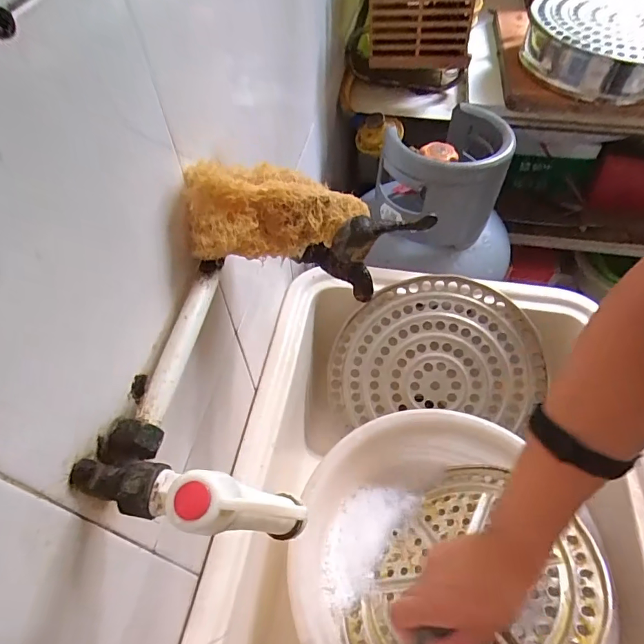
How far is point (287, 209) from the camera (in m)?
0.31
